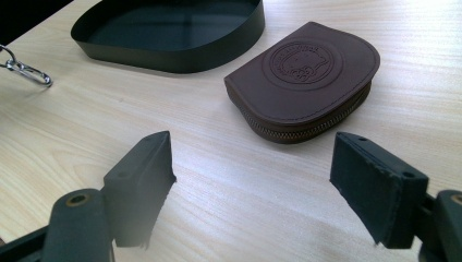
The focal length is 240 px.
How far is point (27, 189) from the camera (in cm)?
20.8
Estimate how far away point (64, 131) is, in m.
0.25
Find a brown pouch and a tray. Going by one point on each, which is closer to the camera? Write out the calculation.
Brown pouch: at (298, 90), depth ≈ 16.8 cm
Tray: at (173, 36), depth ≈ 31.1 cm
Compare the depths: 16.8 < 31.1
Closer to the camera: brown pouch
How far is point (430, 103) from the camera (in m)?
0.17
